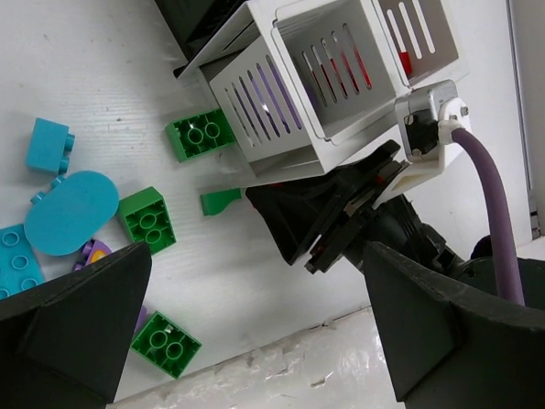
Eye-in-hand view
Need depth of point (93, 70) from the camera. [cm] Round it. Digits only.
27
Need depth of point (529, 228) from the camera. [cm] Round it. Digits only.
61
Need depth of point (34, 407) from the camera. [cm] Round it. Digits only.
8
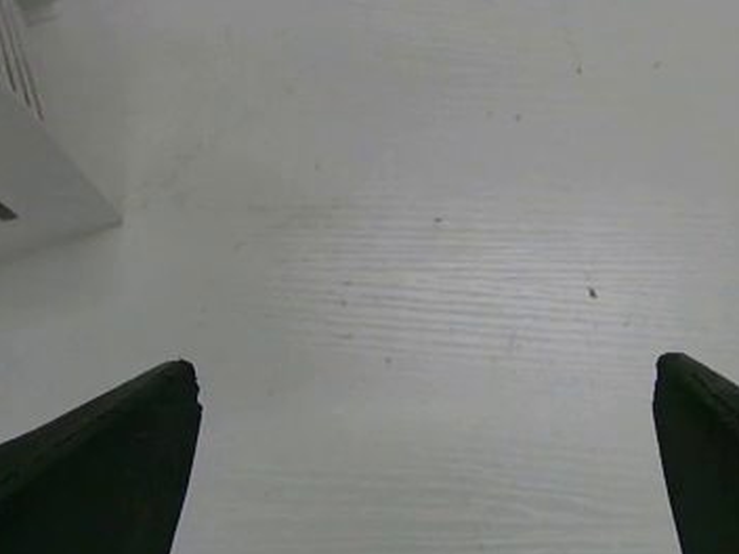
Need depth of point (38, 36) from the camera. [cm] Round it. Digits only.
37
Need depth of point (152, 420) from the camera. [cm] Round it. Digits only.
13
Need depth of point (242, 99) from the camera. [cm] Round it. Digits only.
37
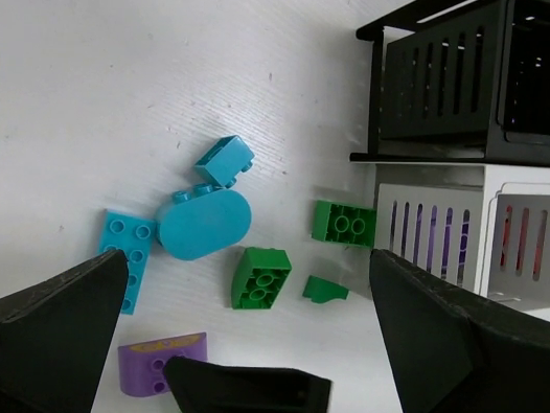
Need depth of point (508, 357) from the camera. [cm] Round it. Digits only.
7
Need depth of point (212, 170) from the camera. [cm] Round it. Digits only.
27
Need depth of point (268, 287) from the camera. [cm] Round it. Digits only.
31
